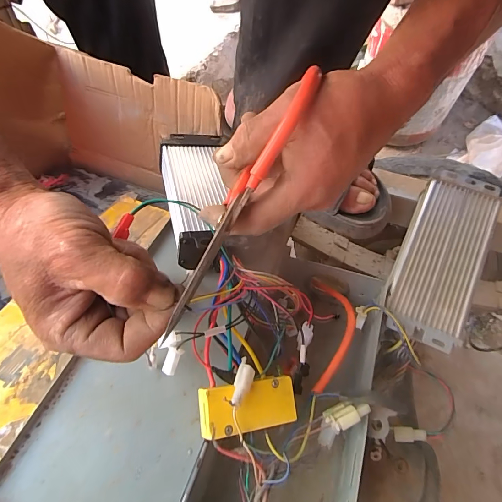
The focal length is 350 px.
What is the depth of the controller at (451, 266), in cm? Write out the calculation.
Opposite edges: (463, 185), (415, 340)
Actual span ~ 18.3 cm
Apparent span = sqrt((463 - 415)**2 + (340 - 185)**2) = 162 px
Depth = focal length * actual span / apparent span = 350 * 18.3 / 162 = 39.5 cm
